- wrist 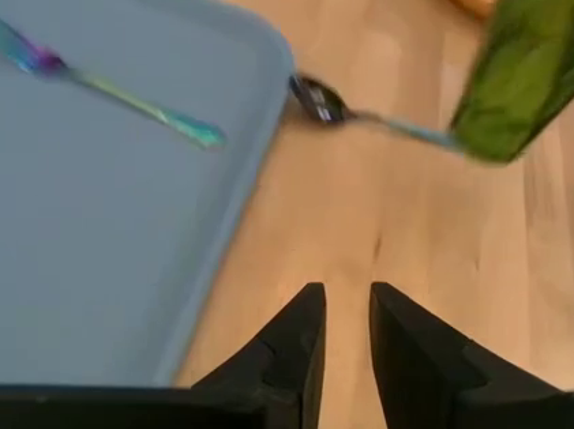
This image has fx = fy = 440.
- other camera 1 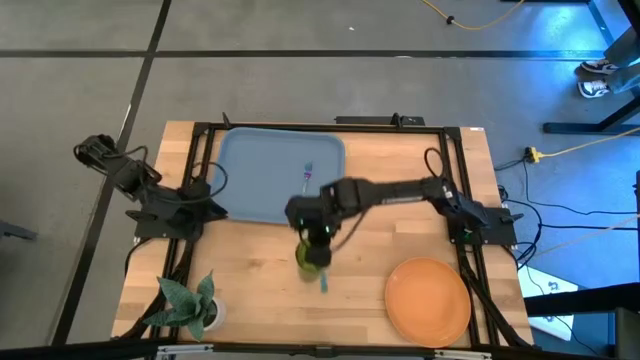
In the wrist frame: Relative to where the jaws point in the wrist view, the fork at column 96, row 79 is 0.047 meters up.
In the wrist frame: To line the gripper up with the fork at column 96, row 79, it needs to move 0.184 meters to the left.
